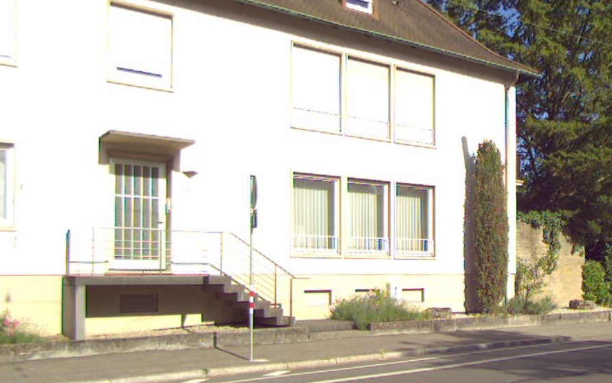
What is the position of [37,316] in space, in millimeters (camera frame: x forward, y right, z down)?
(14597, -5230, 2433)

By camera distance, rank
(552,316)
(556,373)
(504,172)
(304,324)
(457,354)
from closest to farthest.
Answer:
(556,373) < (457,354) < (304,324) < (552,316) < (504,172)

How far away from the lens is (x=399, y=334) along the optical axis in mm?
14956

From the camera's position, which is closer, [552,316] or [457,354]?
[457,354]

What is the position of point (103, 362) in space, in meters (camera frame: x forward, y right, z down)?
(12.09, -3.34, 2.79)

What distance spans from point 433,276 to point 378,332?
4.36 meters

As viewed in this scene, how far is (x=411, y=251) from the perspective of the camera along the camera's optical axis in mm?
18884

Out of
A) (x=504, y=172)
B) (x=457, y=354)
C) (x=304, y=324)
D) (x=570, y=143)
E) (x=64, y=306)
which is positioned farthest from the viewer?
(x=570, y=143)

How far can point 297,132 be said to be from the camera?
17.6 metres

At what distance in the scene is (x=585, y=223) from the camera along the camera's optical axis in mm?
22899

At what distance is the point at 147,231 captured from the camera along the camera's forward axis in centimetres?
1599

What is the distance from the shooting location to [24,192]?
1469 cm

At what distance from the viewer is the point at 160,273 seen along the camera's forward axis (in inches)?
564

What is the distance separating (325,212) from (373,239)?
1.56 m

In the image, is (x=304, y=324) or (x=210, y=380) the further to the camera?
(x=304, y=324)

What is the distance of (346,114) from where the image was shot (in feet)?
60.3

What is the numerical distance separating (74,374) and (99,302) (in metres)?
4.44

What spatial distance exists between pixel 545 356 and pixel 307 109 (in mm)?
9233

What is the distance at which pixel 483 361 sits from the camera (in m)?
10.8

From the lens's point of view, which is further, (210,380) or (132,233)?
(132,233)

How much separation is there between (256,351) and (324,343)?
156 cm

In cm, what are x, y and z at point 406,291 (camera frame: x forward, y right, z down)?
(1899, 282, 268)

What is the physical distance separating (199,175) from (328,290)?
13.9ft
